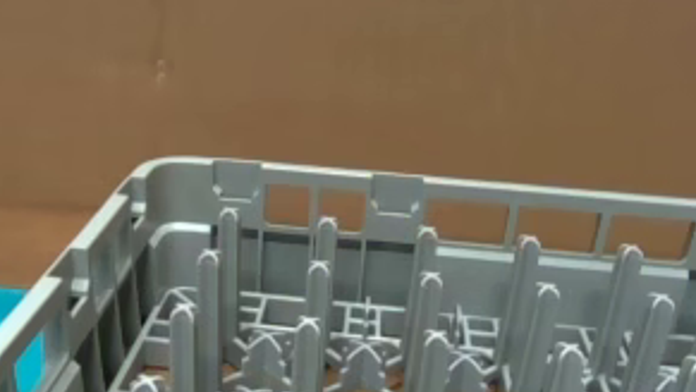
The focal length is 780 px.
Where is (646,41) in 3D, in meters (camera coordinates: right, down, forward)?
(0.206, -0.106, 0.568)

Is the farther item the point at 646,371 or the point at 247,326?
the point at 247,326

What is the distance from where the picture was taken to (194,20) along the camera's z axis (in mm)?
573

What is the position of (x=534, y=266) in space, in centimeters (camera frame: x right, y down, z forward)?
(10.2, 4.0, 43.6)

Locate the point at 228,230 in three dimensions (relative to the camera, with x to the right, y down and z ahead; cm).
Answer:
(-7.2, 2.1, 46.0)

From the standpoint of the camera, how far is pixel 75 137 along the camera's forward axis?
0.61 metres

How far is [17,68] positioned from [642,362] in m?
0.48

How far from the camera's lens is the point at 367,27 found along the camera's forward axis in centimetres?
57.2

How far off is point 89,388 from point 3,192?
0.33 metres

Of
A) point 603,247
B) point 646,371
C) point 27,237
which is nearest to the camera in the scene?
point 646,371

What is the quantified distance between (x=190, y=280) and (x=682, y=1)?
1.254ft

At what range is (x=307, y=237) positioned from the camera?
472 millimetres

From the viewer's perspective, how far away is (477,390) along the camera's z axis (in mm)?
411

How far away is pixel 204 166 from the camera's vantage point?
46.1 centimetres

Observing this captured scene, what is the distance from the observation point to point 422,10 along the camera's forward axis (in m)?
0.57

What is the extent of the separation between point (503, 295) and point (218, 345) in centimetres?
17.1

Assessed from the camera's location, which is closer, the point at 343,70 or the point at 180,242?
the point at 180,242

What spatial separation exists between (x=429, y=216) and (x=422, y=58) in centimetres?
14.9

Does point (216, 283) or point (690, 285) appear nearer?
point (216, 283)

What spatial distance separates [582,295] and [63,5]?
41.6 cm

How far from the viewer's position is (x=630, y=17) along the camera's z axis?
1.848ft

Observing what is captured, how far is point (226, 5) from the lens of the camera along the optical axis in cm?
56.9

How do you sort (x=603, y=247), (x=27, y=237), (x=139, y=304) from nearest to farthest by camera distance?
(x=139, y=304), (x=603, y=247), (x=27, y=237)
